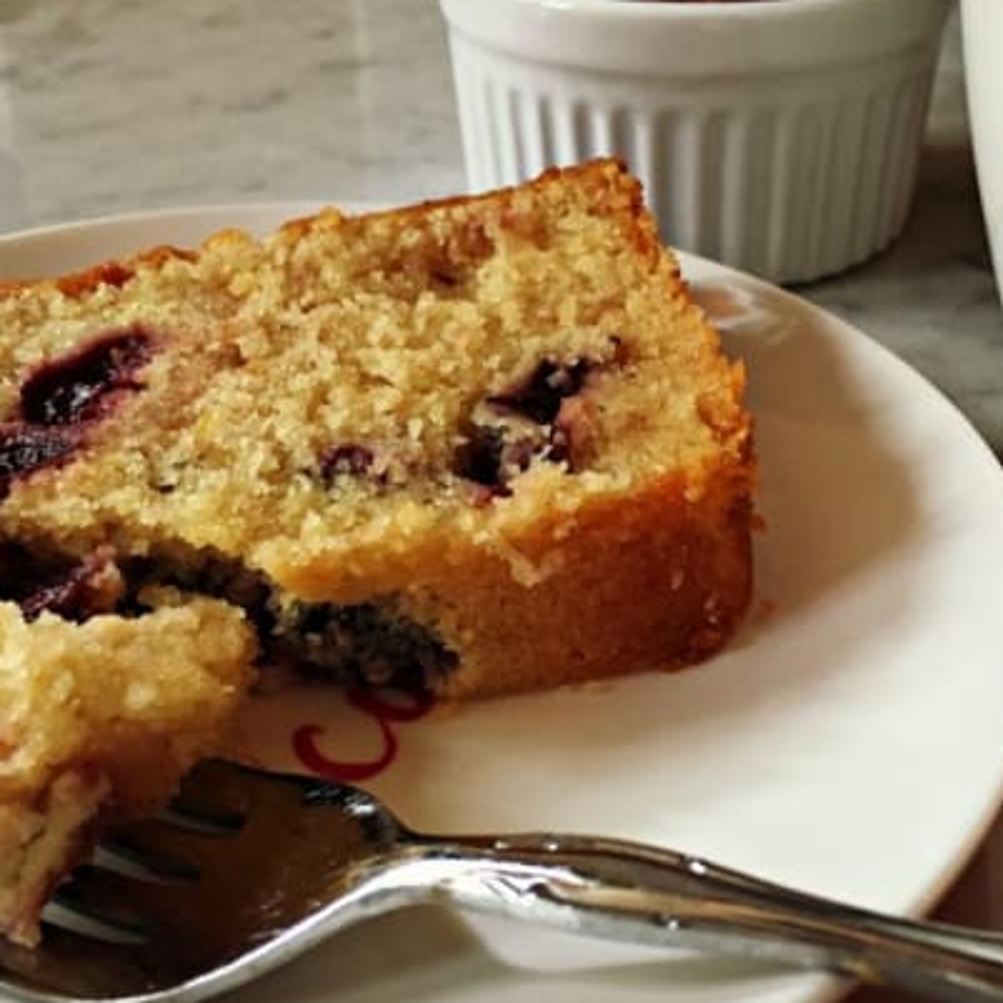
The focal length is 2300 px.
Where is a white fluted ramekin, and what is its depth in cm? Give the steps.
Location: (704, 88)
Edges: (448, 23), (919, 143)
Apparent size = sqrt((919 - 448)^2 + (143 - 23)^2) = 486 px
Real size ≈ 8.3 cm
Depth = focal length * real size / apparent size = 2300 * 8.3 / 486 = 39.3 cm
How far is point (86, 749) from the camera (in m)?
0.274
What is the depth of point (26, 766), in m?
0.268
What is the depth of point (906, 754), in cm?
28.3
